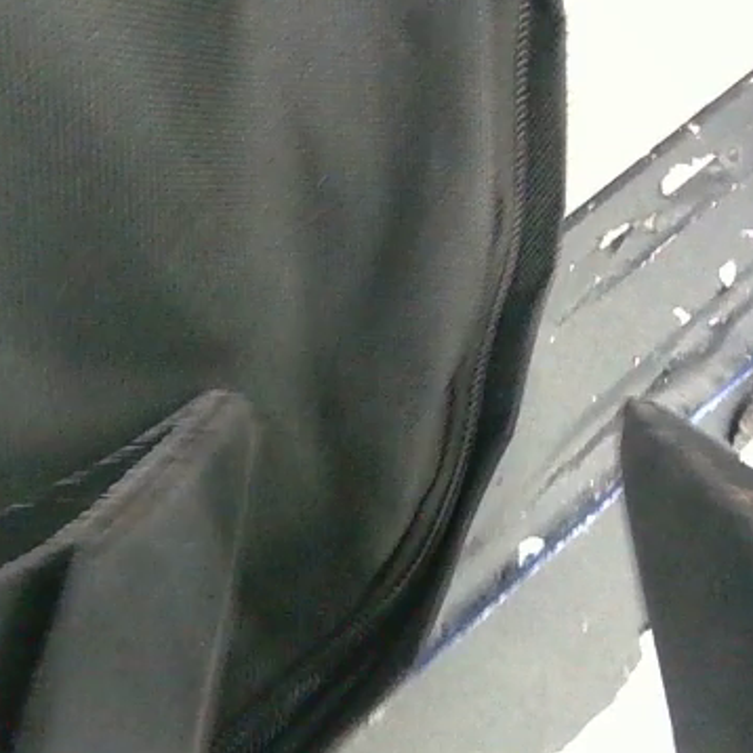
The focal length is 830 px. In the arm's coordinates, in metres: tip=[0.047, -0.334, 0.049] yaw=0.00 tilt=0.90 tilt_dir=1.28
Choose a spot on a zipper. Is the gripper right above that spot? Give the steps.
Zipper: pixel (495, 341)
Spot straight below the gripper: (381, 399)
Offset right in the picture ≈ 0.027 m
Offset up in the picture ≈ 0.012 m
Picture right, in the arm's axes = (cos(yaw), sin(yaw)) = (cos(0.00), sin(0.00)) = (1.000, 0.000)
Picture up, in the arm's axes = (-sin(yaw), cos(yaw)) = (0.000, 1.000)
Move = offset right * picture right + offset up * picture up = 0.027 * (1.000, 0.000) + 0.012 * (0.000, 1.000) = (0.027, 0.012) m
Goal = tip + move = (0.047, -0.334) + (0.027, 0.012) = (0.074, -0.322) m
Distance to move = sqrt(0.027^2 + 0.012^2) = 0.030 m
Lined up (within 0.02 m)? 0.030 >= 0.02, so no
